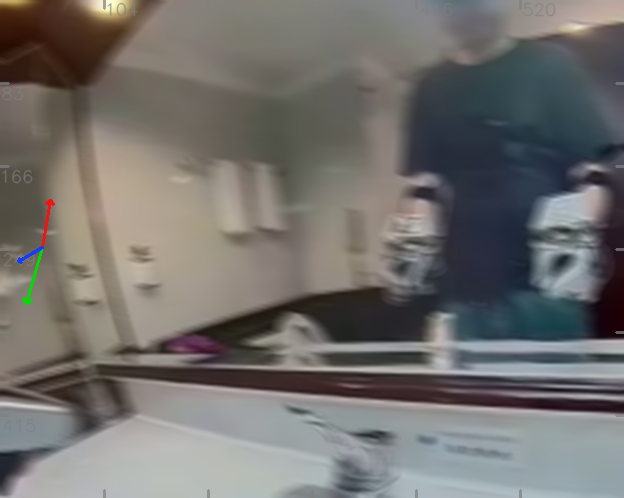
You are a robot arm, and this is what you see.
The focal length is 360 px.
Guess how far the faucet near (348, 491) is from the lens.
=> about 0.8 feet
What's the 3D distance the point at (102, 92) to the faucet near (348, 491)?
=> about 5.9 feet
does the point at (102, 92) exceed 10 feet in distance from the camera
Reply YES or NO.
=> NO
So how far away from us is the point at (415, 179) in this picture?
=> about 3.2 feet
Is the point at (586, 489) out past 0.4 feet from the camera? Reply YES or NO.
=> YES
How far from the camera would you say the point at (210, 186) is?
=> about 6.1 feet
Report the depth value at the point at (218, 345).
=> about 5.0 feet
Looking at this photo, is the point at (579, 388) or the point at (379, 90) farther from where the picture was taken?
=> the point at (379, 90)
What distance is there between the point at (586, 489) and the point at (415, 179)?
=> about 2.8 feet
